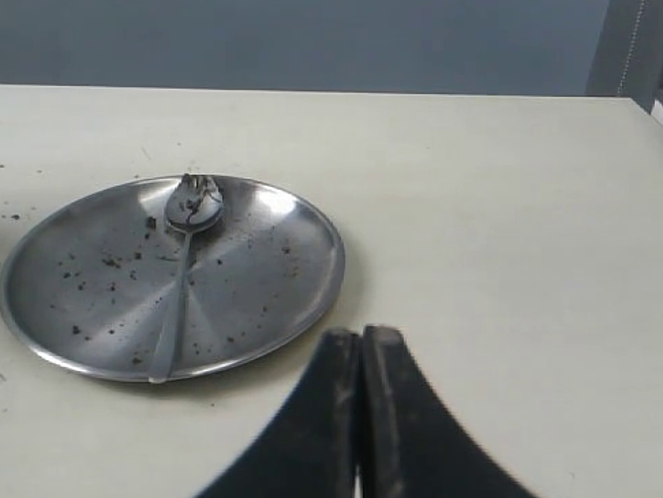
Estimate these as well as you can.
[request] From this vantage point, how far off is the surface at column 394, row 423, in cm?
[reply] Maybe 8.6cm.
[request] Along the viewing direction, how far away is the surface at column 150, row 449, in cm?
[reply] Roughly 34.0cm from the viewpoint.
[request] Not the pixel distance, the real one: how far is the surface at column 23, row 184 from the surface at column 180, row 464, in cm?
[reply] Around 28.8cm, point to point.
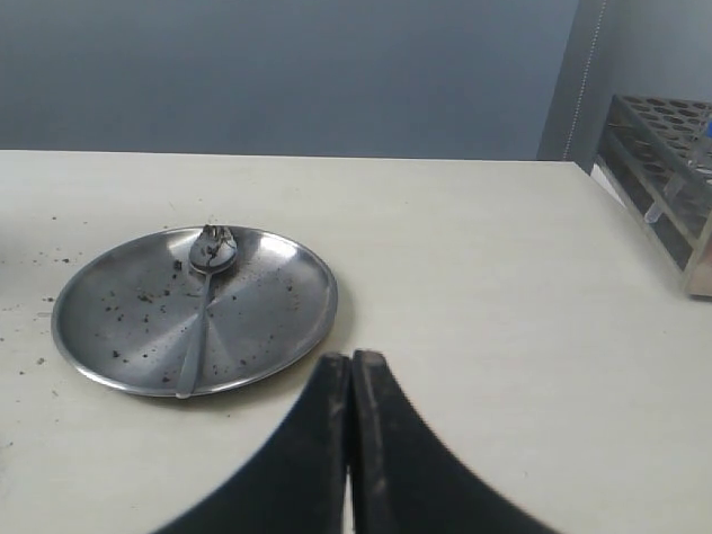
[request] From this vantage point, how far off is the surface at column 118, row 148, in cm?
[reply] Maybe 91.7cm.
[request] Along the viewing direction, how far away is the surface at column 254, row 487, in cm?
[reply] Roughly 7.0cm from the viewpoint.
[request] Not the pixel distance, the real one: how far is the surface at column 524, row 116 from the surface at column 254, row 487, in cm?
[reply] Around 99.0cm, point to point.
